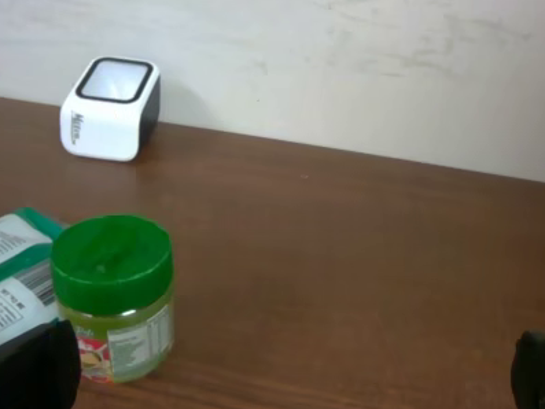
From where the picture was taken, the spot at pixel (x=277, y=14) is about 54.7 centimetres away.
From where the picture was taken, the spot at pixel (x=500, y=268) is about 42.7 centimetres away.
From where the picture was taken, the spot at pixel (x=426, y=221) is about 48.8 centimetres away.
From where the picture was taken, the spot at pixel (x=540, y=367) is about 8.4 centimetres away.
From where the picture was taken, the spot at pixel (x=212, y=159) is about 55.6 centimetres away.
